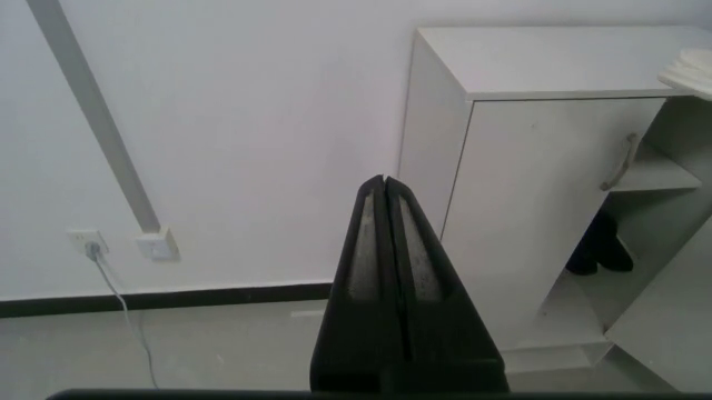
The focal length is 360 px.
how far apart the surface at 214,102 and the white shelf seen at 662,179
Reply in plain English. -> Somewhere around 78.4 centimetres.
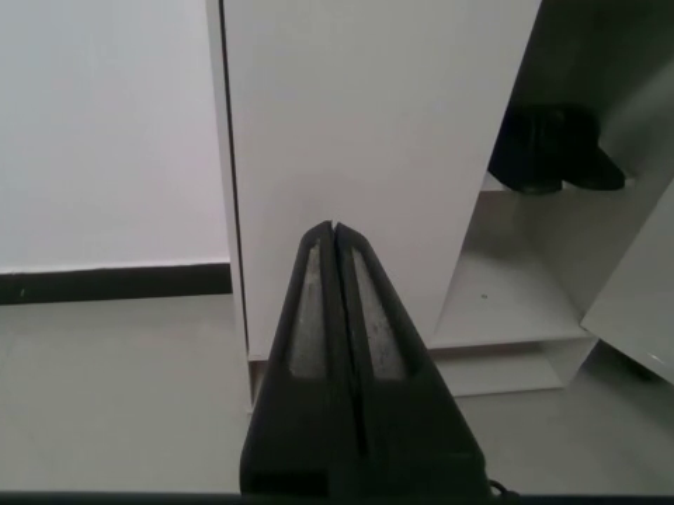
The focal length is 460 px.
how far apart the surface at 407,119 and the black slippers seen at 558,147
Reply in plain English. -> Somewhere around 29.1 centimetres.
